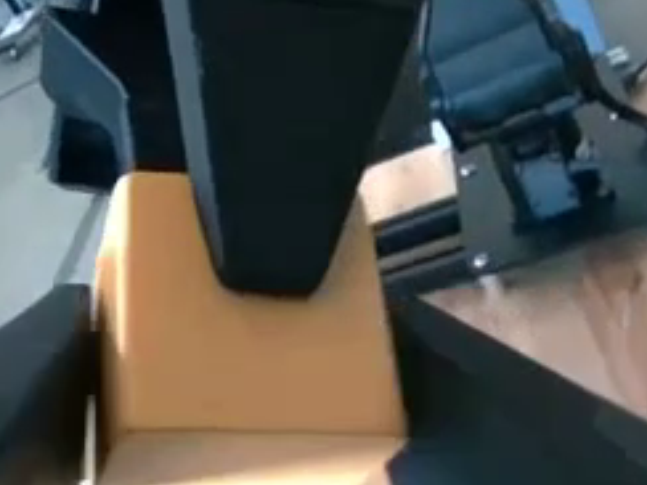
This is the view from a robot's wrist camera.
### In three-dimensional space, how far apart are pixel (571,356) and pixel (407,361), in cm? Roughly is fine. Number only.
44

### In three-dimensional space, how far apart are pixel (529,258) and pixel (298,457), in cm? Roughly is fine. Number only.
49

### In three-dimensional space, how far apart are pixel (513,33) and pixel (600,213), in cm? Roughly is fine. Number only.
13

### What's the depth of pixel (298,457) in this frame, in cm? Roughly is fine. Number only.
10

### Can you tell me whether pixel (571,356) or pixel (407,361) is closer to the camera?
pixel (407,361)

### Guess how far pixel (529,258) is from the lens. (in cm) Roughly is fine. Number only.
57

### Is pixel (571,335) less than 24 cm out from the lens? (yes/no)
No.

